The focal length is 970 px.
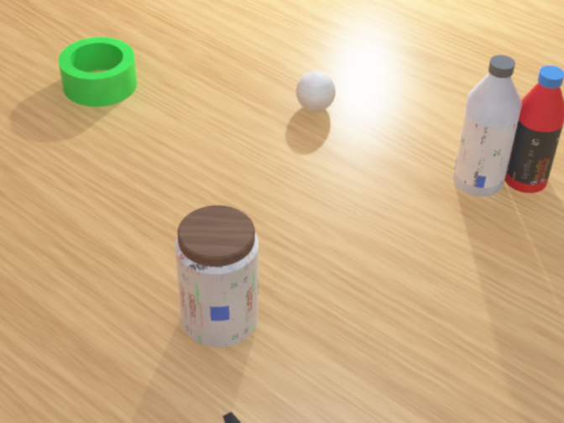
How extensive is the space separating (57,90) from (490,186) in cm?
63.5

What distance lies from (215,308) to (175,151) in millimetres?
357

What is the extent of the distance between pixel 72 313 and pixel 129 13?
0.64 metres

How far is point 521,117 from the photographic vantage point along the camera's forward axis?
1.20m

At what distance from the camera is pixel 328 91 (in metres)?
1.35

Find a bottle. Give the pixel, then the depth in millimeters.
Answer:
(488, 131), 1186 millimeters

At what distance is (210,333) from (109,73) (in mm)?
484

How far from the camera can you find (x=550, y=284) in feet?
3.76

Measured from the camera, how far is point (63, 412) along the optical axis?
1.00 m

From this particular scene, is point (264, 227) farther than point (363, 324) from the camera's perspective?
Yes

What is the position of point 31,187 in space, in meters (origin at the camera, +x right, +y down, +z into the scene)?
(-0.325, -0.031, 1.254)

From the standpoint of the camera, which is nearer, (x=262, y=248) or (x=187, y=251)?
(x=187, y=251)

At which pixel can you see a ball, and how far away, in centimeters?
(315, 91), 134.4 centimeters

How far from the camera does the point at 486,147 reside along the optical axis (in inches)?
47.35

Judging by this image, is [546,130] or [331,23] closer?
[546,130]

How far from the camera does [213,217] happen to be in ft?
3.32

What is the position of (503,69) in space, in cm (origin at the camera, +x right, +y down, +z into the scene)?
(26.1, -16.8, 114.4)

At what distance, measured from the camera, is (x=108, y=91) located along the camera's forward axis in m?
1.37

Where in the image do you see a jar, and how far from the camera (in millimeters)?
(217, 275), 982 millimeters

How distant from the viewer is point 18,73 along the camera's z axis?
56.70 inches
